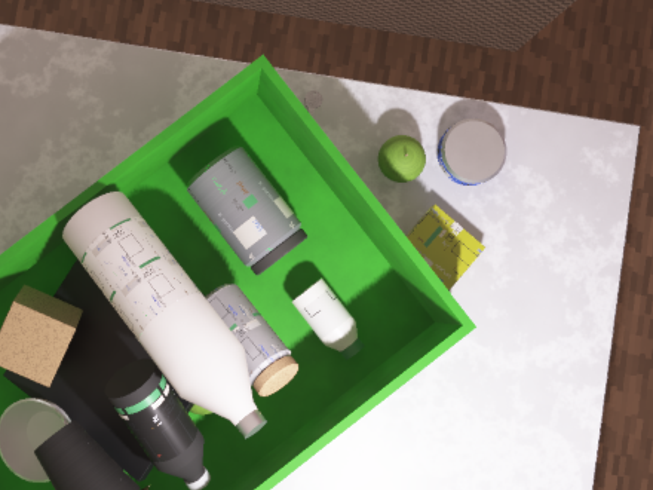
<question>Determine the distance from the cup at <83, 475> to the bottle at <328, 318>.
Options: 0.4 meters | 0.2 meters</question>
<answer>0.4 meters</answer>
<question>Can you tell how far the surface at <316, 153> is from the camera?
Options: 1.3 meters | 2.8 meters | 6.0 meters | 12.8 meters</question>
<answer>1.3 meters</answer>
<question>Depth to the bowl at <27, 435>, please.
Options: 0.6 meters | 1.3 meters</question>
<answer>1.3 meters</answer>
<question>How far is the jar at <254, 339> away from the surface at <423, 72>?
Options: 0.7 meters | 1.2 meters</question>
<answer>1.2 meters</answer>
